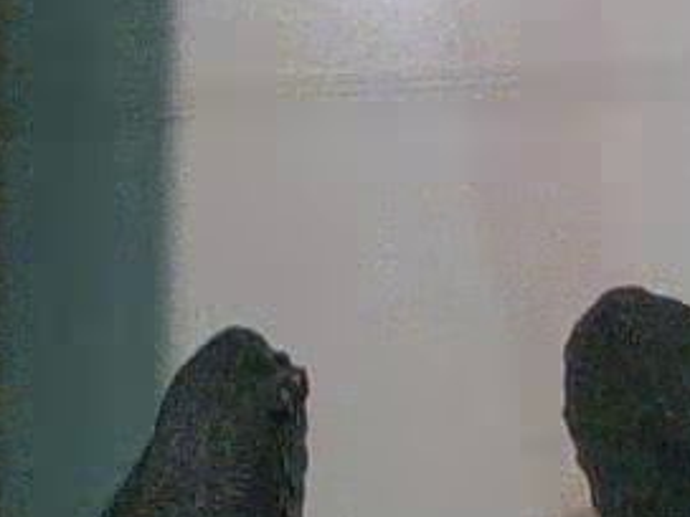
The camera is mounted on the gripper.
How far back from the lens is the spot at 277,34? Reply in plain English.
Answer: The spot at 277,34 sits 68.0 cm from the camera.
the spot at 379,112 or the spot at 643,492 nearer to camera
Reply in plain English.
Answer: Weighing the spot at 379,112 against the spot at 643,492 for camera distance, the nearer is the spot at 643,492.
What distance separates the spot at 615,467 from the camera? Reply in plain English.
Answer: The distance from the camera to the spot at 615,467 is 8.7 cm.
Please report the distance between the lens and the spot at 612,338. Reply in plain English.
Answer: Relative to the camera, the spot at 612,338 sits at a depth of 8.9 cm.
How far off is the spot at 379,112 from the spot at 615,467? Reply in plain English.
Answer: The actual distance between the spot at 615,467 and the spot at 379,112 is close to 59.0 cm.
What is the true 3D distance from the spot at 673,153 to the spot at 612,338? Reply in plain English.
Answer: The segment joining the spot at 673,153 and the spot at 612,338 has a length of 58.4 cm.
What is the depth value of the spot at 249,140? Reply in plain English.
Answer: The spot at 249,140 sits 67.9 cm from the camera.
